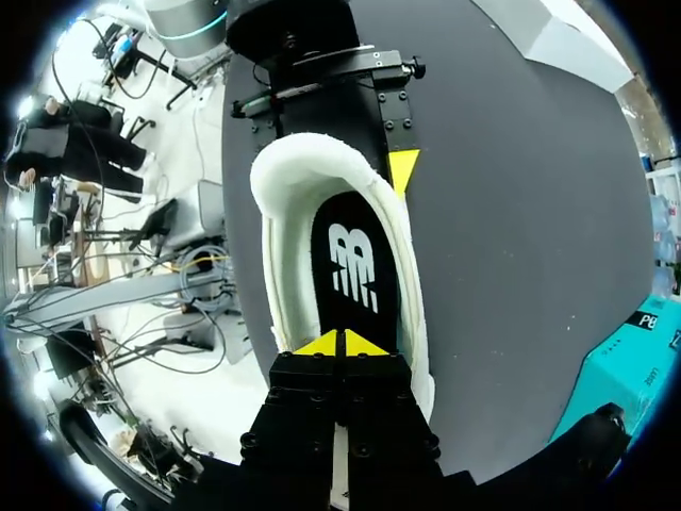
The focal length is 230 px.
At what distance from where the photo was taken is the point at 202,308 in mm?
760

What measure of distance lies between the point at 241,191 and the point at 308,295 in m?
0.138

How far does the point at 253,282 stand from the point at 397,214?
164 millimetres

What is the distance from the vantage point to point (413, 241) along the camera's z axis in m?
0.176

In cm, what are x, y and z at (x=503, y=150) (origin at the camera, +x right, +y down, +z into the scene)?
(14.8, -9.2, 15.2)

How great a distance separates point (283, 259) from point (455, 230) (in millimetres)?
136

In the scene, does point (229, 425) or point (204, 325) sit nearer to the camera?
point (204, 325)

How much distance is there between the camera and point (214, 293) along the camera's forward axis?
2.934ft

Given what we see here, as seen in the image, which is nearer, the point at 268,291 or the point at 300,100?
the point at 268,291

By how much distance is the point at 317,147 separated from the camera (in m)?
0.071

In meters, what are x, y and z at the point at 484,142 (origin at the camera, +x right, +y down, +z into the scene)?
(0.128, -0.098, 0.156)

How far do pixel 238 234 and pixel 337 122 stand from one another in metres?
0.143

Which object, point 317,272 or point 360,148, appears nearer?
point 317,272

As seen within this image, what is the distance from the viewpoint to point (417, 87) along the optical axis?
16.5cm

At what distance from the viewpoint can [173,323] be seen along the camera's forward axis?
0.814 m

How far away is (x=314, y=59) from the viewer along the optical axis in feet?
0.359

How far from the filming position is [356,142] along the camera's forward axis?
7.08 inches
